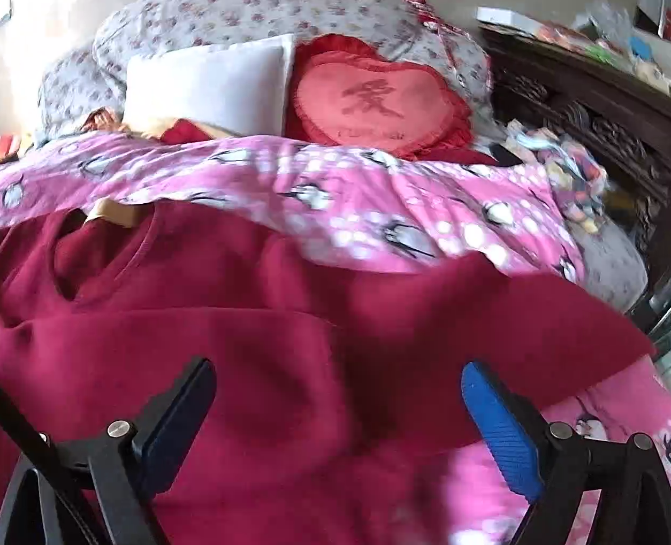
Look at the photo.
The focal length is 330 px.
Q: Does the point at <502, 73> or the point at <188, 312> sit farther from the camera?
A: point at <502, 73>
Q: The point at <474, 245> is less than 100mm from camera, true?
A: No.
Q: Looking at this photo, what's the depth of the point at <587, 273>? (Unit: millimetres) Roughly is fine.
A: 375
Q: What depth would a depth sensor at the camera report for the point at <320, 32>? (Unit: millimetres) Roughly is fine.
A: 628
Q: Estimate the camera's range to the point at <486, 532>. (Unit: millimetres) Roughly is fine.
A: 125
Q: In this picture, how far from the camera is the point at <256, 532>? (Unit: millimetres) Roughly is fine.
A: 111
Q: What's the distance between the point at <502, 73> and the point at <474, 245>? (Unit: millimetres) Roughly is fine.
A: 947
